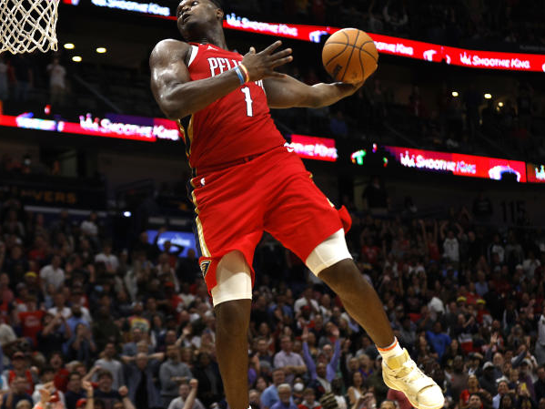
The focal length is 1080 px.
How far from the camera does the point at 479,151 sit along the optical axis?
2842 centimetres

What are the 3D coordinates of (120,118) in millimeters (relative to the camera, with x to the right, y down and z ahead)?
(-3238, -1822, 22925)

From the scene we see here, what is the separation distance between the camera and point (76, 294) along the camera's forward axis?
14545 millimetres

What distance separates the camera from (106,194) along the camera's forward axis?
2221 cm

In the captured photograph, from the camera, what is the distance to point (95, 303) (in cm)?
1550

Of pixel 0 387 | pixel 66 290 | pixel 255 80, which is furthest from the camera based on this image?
pixel 66 290

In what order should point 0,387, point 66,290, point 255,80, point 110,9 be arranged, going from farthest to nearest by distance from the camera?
point 110,9
point 66,290
point 0,387
point 255,80

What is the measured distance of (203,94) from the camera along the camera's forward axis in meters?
4.32

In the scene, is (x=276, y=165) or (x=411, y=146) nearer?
(x=276, y=165)

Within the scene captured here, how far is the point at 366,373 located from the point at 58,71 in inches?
410

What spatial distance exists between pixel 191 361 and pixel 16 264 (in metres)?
3.57

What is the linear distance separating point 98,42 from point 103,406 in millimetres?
15910

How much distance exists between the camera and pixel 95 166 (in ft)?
82.1

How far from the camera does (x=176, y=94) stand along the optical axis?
4359mm

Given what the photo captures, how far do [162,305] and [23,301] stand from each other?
2350 millimetres

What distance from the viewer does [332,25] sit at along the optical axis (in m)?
26.9

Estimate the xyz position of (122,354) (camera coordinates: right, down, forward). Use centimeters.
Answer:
(-188, 188, 1342)

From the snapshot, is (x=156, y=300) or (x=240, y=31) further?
(x=240, y=31)

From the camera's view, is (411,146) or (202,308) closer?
(202,308)

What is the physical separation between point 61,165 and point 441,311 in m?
10.5

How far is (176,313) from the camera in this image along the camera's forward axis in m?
15.6

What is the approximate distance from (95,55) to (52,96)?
4596mm

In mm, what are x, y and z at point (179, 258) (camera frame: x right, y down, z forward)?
(-1612, 933, 18666)
